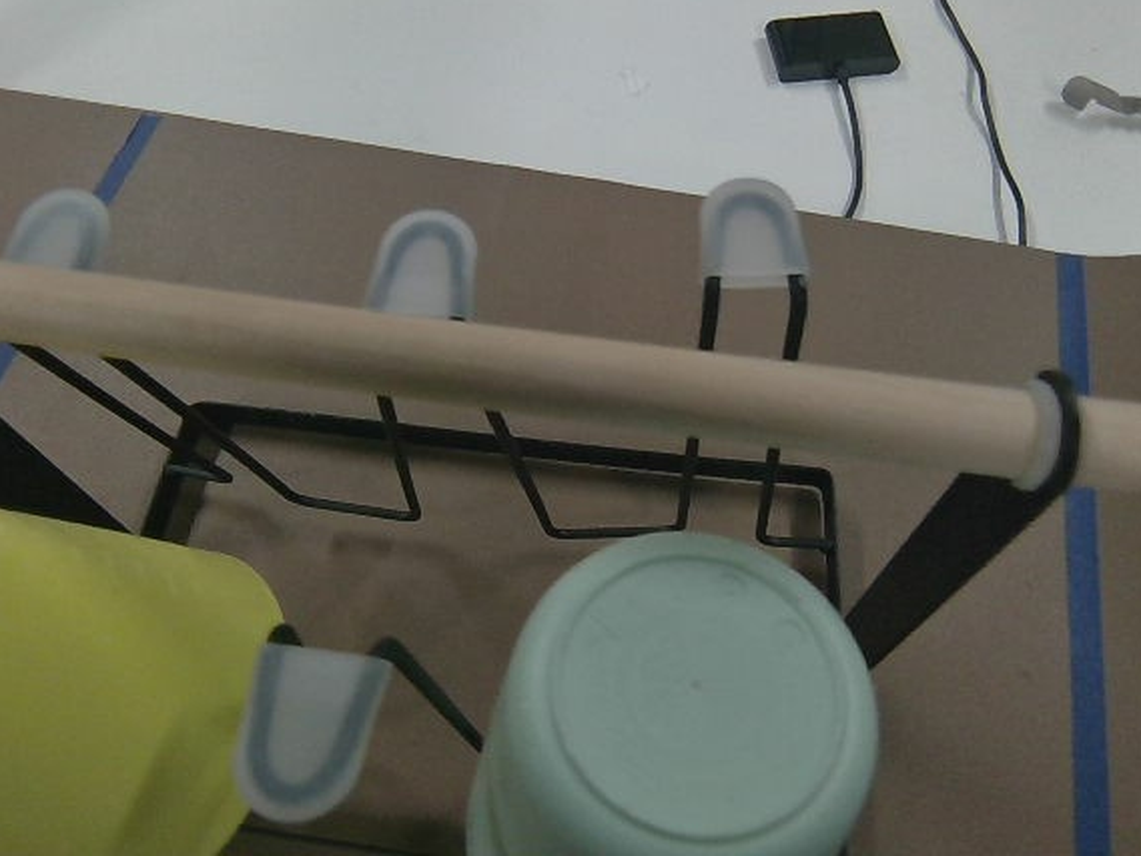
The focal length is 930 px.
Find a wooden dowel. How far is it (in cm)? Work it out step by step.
Position in the image: (821, 409)
Endpoints: (477, 405), (487, 325)
Apparent size = sqrt((487 - 477)^2 + (405 - 325)^2) = 81 px
Actual size ≈ 1.3 cm
Depth = focal length * actual size / apparent size = 930 * 1.3 / 81 = 14.9 cm
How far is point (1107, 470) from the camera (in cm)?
13.1
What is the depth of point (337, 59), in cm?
58.4
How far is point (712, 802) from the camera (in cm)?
12.9
